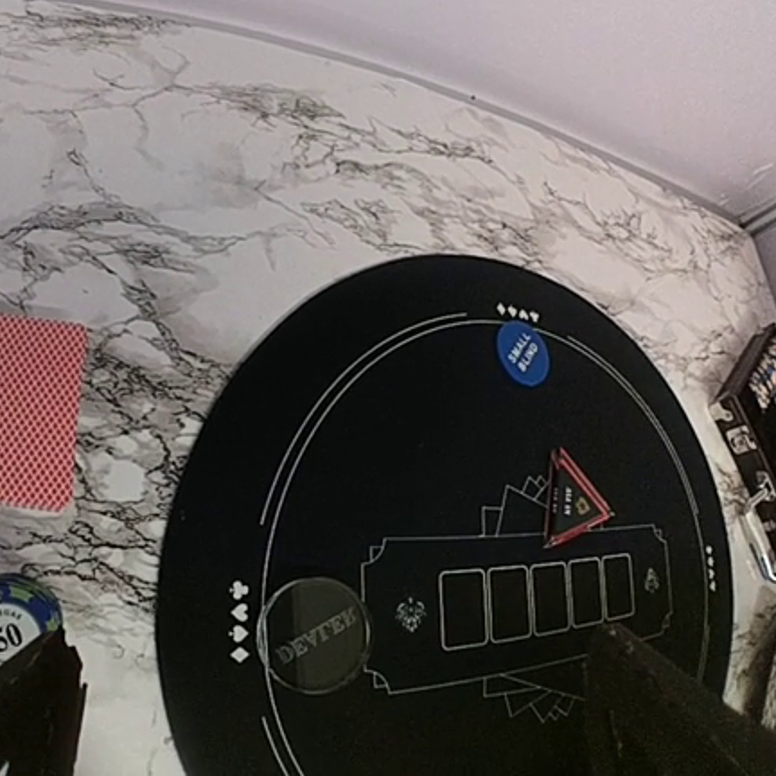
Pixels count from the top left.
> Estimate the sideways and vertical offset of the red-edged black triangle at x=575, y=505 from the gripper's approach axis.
right: 0.171 m / down: 0.168 m
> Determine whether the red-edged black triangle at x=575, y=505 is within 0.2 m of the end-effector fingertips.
no
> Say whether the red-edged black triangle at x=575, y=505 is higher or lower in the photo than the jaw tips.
higher
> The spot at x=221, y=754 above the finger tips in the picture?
no
